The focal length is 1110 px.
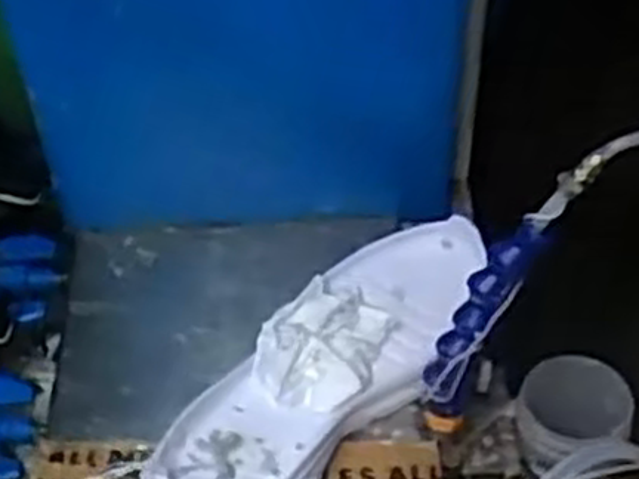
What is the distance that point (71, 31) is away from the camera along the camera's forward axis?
0.713 m

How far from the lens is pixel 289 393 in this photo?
26.99 inches

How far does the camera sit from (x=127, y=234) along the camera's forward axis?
32.48 inches

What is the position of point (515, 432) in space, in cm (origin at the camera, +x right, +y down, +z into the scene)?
(13.2, 13.1, 76.8)

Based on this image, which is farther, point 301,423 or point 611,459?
point 301,423

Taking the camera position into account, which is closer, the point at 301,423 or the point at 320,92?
the point at 301,423

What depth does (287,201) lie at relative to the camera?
0.872m

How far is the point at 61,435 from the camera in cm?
71.0

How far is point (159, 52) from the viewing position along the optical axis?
74.3cm

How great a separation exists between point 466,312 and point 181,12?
26.4 cm

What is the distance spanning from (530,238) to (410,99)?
27.3 cm

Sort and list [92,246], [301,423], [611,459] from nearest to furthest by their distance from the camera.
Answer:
[611,459]
[301,423]
[92,246]

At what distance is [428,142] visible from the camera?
90.1 cm

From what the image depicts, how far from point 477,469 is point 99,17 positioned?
383 mm

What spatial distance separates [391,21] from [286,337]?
0.263m

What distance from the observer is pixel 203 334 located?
0.770 meters

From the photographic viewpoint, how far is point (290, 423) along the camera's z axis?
67.2cm

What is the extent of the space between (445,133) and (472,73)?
55 millimetres

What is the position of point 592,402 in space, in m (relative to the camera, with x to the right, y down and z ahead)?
(0.186, 0.114, 0.792)

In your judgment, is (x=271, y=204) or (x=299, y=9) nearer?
(x=299, y=9)

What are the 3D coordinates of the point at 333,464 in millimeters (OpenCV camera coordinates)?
(9, 138, 679)

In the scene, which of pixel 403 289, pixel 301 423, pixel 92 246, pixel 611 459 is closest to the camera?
pixel 611 459

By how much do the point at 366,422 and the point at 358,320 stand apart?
72 mm
